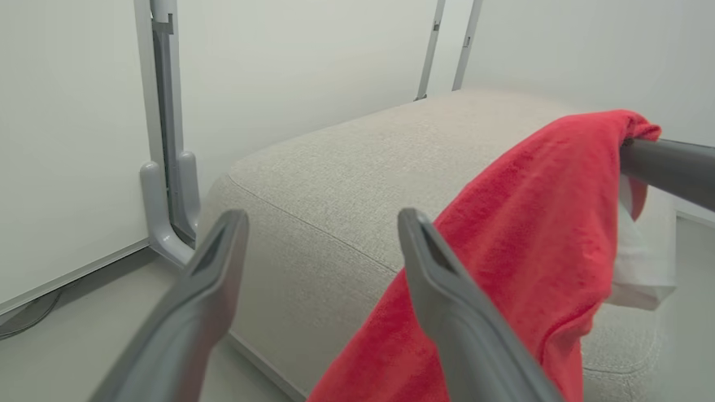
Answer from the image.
Prompt: I'd like the distance from the camera to the surface at (206, 64). In centimeters, please. Roughly is fine. Spell it out.
Response: seventy-five centimetres

Prompt: I'd like the distance from the camera to the surface at (211, 51). In centimeters, please. Roughly is fine. Spell it out.
Response: seventy-four centimetres

Prompt: I'd like the distance from the camera to the surface at (330, 176). In centimeters, please. Roughly is fine. Spell it out.
Response: fifty centimetres

Prompt: I'd like the distance from the camera to the surface at (247, 171). In centimeters, please. Roughly is fine. Spell it out.
Response: fifty-three centimetres

Prompt: I'd like the distance from the camera to the surface at (361, 154). In centimeters, please. Roughly is fine. Spell it out.
Response: fifty-six centimetres

Prompt: I'd like the distance from the camera to the surface at (555, 339). In centimeters, please. Roughly is fine. Spell it out.
Response: sixteen centimetres

